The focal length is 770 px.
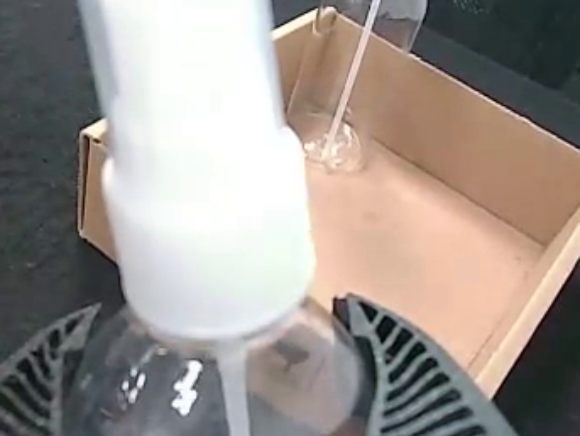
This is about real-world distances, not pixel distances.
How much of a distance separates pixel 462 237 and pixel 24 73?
0.207 metres

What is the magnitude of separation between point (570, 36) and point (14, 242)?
49.0 centimetres

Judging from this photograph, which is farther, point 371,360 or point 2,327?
point 2,327

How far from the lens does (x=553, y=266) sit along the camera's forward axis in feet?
0.844

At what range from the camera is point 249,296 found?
99 millimetres

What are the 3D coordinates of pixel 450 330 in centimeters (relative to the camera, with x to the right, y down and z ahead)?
(6.0, 4.2, 29.6)

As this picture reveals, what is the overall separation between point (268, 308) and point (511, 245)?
0.825ft

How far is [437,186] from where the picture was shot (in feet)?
1.146

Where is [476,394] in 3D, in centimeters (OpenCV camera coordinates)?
(2.5, 2.3, 10.5)

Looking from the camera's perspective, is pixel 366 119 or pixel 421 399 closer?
pixel 421 399

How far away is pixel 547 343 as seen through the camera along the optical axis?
0.305 metres

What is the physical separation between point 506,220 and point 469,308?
0.057 m

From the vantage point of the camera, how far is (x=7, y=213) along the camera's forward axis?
0.286 meters

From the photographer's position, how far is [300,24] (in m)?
0.339

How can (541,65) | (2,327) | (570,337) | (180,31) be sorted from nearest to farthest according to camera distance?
(180,31) < (2,327) < (570,337) < (541,65)

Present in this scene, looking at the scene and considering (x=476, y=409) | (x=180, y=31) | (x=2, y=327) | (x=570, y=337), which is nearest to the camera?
(x=180, y=31)

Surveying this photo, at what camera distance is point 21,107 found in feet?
1.067

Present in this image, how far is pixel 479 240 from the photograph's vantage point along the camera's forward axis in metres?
0.332

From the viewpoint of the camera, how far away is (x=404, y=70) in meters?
0.333

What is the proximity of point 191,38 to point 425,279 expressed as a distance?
0.241 metres

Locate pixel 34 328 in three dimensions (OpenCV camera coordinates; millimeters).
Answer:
(-87, 38, 257)

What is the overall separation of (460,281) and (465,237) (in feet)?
0.083

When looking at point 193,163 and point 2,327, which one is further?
point 2,327
